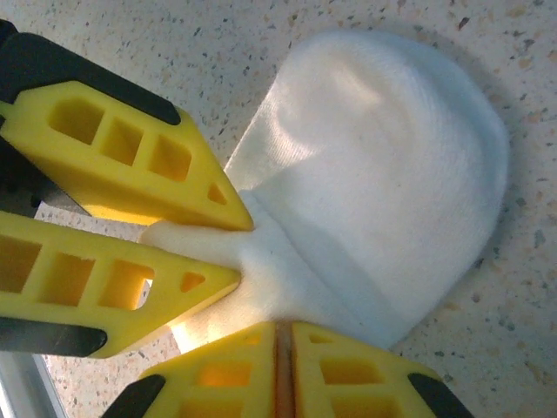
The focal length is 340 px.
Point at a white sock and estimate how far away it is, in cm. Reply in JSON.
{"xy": [370, 157], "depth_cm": 9.4}
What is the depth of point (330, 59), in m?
0.095
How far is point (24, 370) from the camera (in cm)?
21.2
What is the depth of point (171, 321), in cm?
8.1
